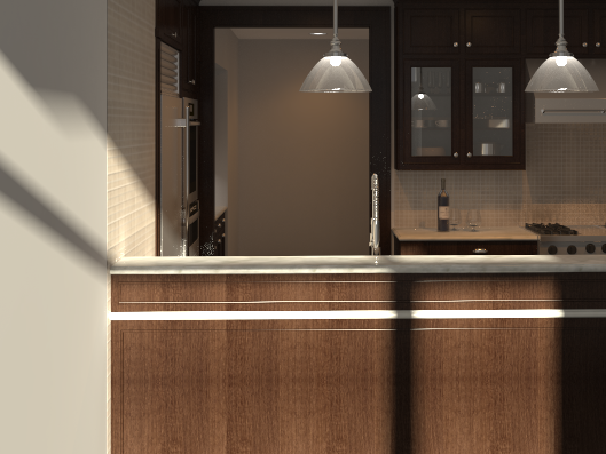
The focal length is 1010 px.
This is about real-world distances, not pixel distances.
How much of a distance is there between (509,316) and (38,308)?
1.95 meters

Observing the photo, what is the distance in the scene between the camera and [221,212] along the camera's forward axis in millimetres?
8869

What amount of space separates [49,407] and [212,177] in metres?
4.30

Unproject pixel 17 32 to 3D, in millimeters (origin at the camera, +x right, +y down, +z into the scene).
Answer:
(-784, -534, 2760)

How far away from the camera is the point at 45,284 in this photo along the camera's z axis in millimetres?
3127

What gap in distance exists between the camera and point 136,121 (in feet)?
15.4

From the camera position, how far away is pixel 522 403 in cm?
420

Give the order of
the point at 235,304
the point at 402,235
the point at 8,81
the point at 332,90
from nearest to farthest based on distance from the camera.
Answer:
the point at 8,81 < the point at 235,304 < the point at 332,90 < the point at 402,235

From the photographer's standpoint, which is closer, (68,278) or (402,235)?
(68,278)

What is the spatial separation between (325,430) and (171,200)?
2123 millimetres

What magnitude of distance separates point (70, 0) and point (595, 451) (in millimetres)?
2725

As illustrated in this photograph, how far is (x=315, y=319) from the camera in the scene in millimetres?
4159

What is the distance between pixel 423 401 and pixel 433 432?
0.43ft

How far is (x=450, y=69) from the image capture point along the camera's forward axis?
704 cm

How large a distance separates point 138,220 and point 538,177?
3647 mm

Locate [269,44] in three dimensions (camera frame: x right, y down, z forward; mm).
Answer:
(-361, -1977, 10807)

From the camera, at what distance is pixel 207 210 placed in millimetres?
7436

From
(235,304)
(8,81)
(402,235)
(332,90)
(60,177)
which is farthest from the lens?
(402,235)

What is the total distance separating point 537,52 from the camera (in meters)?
7.01

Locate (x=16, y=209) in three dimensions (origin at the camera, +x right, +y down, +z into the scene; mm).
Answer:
(-782, -49, 2800)

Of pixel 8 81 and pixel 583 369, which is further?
pixel 583 369

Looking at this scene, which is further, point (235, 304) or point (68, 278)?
point (235, 304)

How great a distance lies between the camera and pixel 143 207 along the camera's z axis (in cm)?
493
